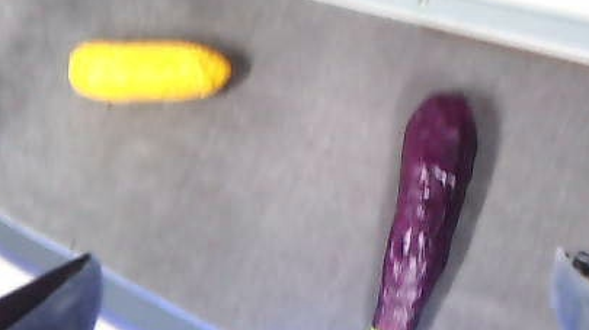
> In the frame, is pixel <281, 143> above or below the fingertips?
above
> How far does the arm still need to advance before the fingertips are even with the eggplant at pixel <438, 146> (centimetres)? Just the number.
22
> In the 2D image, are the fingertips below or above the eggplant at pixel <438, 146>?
below
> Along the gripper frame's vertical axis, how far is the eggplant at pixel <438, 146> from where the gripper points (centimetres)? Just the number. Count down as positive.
6
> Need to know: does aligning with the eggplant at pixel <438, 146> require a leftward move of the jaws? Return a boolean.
false
